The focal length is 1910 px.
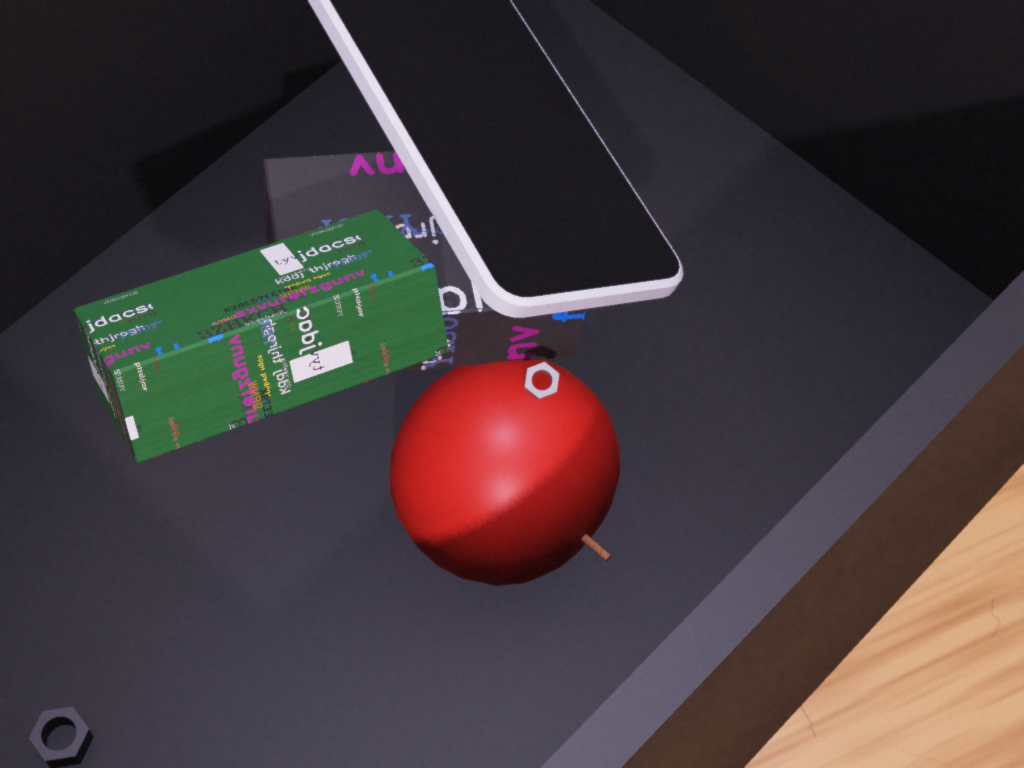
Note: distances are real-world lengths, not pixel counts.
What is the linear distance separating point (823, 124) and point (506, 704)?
0.771ft

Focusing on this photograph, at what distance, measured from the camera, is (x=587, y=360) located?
26.01 inches

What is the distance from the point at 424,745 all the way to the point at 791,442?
161 millimetres

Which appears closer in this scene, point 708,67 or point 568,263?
point 568,263

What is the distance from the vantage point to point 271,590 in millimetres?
620

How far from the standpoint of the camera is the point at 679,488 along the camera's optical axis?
0.638 m

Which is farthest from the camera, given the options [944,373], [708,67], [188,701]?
[708,67]

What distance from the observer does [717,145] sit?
0.703 meters

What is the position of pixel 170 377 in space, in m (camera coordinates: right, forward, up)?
(-0.089, 0.497, 0.002)

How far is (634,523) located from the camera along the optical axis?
0.632m

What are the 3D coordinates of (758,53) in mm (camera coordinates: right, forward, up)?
(87, 676, 117)

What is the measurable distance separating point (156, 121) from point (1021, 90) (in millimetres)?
286

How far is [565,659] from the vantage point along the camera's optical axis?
0.609 meters

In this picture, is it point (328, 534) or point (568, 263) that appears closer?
point (568, 263)

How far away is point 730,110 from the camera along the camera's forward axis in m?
0.711

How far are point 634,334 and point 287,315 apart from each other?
0.191 metres

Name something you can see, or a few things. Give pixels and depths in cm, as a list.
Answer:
- box (261,333): 50.3 cm

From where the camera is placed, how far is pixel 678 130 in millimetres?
707
